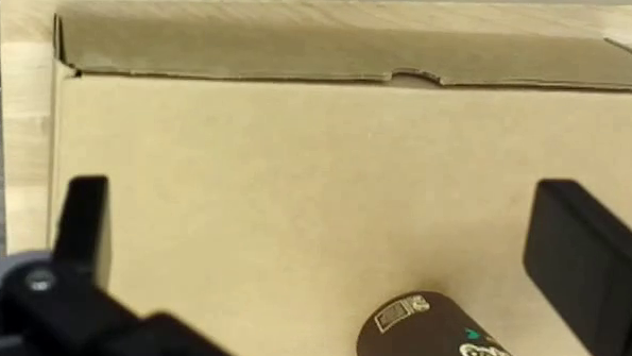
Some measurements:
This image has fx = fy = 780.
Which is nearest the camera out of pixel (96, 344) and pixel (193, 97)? Pixel (96, 344).
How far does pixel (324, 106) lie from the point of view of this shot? 35.3 centimetres.
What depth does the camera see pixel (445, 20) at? 44.8 centimetres.
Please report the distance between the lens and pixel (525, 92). 38.6 centimetres.
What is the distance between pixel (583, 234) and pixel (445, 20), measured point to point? 31.5 centimetres.
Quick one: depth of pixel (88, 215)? 13.3 centimetres.
